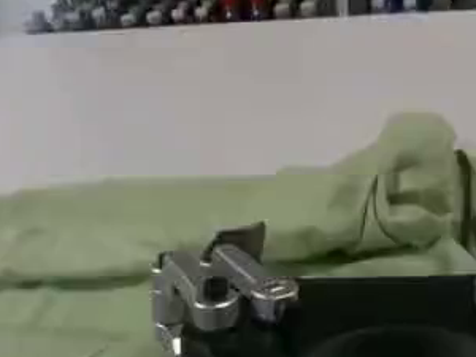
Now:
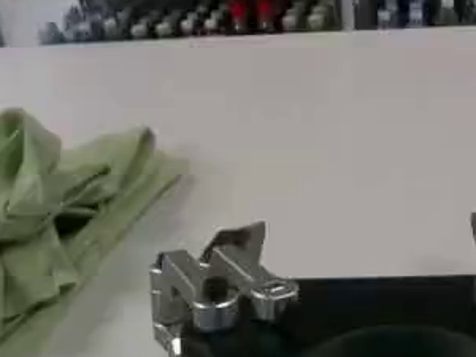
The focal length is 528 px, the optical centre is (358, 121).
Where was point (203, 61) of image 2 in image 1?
[192, 50]
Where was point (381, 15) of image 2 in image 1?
[375, 1]
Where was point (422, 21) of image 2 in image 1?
[417, 7]
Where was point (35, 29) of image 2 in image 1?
[22, 19]
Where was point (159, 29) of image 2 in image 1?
[150, 17]
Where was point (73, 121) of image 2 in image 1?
[57, 114]
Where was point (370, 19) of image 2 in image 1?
[364, 6]
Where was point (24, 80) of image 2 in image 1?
[6, 72]
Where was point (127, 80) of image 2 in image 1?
[113, 70]
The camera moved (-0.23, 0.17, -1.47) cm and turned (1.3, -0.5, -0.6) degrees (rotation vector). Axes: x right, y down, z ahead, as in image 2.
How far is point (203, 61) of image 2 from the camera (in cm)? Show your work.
In image 1: (192, 50)
Lens distortion: small
With the camera's turn undone = (192, 50) rotated by (-1.3, 0.5, 0.6) degrees = (198, 61)
Parallax in x = 198 - 203 = -5 px, too small to triangulate
Depth: about 60.5 cm
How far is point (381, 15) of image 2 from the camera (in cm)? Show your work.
In image 1: (375, 1)
Lens distortion: small
With the camera's turn undone = (375, 1) rotated by (-1.3, 0.5, 0.6) degrees = (381, 14)
Parallax in y = 14 - 15 = -1 px, too small to triangulate
Depth: about 138.0 cm
